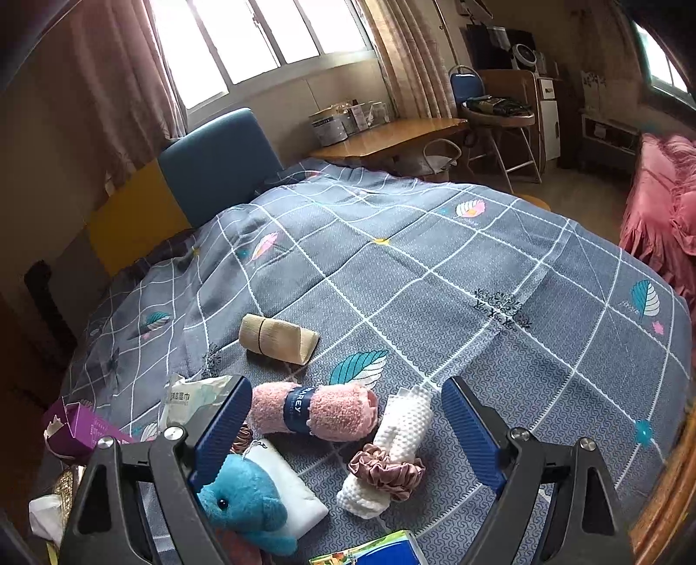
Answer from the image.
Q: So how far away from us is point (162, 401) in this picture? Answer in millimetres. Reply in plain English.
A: That's 305 mm.
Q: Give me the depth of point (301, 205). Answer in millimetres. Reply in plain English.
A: The camera is 533 mm from point (301, 205).
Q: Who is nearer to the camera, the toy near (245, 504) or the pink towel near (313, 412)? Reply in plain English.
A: Closer: the toy
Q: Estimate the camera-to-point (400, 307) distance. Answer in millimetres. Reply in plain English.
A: The depth is 308 mm.
